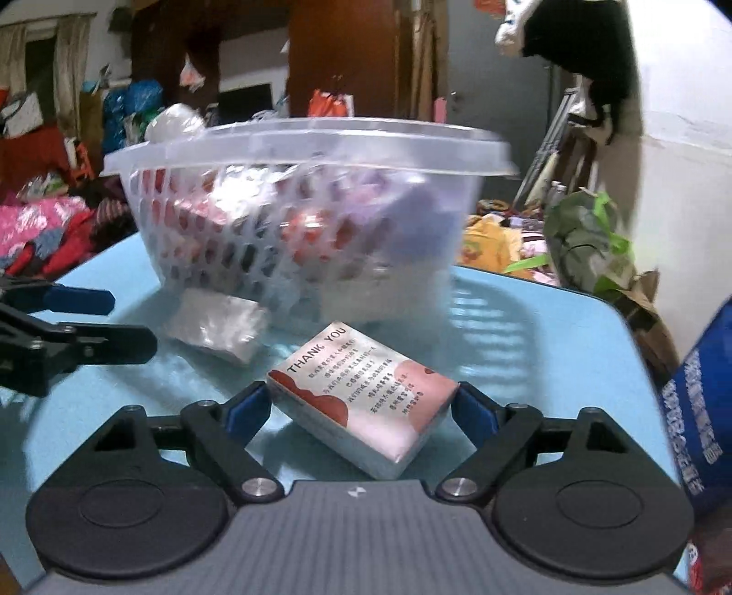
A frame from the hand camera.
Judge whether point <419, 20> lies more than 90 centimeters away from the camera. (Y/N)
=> Y.
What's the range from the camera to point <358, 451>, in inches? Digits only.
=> 4.4
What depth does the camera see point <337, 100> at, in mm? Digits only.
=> 2026
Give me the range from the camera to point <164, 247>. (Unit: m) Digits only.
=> 0.231
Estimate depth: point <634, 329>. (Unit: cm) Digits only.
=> 51.0
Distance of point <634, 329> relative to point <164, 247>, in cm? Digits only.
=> 74.6
